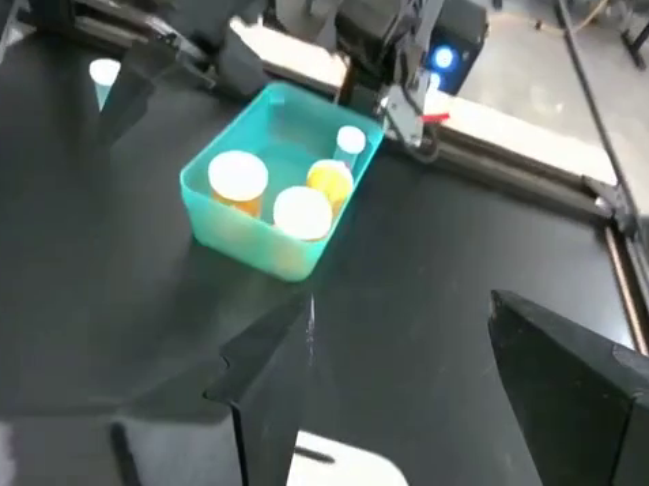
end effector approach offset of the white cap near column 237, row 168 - 25.6 cm.
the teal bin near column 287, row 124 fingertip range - 40.0 cm.
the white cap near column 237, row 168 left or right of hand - Left.
